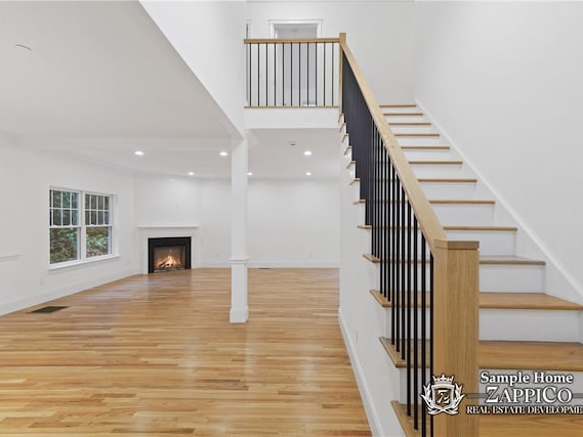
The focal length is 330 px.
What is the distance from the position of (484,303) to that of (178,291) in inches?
216

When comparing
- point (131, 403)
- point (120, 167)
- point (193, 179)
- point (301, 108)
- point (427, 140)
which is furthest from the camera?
point (193, 179)

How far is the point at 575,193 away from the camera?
66.0 inches

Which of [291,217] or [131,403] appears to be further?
[291,217]

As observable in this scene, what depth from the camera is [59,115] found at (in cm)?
360

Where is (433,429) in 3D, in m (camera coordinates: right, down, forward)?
(0.43, 0.63, 0.99)

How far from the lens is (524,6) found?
7.04ft

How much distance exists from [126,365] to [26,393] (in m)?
0.70

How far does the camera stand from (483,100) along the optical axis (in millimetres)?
2678

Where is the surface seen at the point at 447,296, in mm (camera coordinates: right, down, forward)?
(417, 208, 880)

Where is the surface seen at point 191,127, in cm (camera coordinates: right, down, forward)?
(-121, -110, 398)

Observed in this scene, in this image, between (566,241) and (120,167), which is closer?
(566,241)

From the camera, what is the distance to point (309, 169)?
753 centimetres

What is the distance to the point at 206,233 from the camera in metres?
9.22

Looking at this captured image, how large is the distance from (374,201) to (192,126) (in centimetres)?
281

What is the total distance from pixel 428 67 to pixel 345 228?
2.36m

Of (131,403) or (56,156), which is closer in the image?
(131,403)

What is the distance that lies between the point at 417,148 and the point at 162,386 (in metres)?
3.08

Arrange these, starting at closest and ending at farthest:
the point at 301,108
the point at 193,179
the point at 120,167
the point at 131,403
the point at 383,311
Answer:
the point at 383,311 < the point at 131,403 < the point at 301,108 < the point at 120,167 < the point at 193,179

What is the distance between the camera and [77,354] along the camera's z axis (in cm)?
324

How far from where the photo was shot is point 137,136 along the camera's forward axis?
4.55 meters

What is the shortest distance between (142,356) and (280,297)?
275 centimetres

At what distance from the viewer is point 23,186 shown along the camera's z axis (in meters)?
4.94
